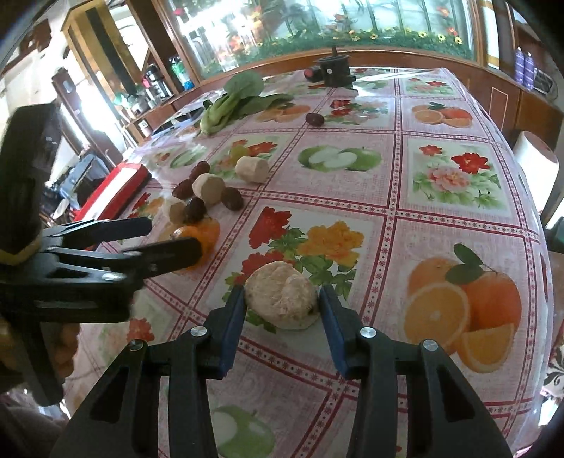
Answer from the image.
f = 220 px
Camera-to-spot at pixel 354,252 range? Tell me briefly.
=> It's about 0.138 m away.
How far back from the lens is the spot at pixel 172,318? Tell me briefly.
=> 0.151 m or so.
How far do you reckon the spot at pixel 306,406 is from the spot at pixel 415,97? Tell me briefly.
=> They're about 0.383 m apart.
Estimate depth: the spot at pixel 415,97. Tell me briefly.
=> It's about 0.231 m away.
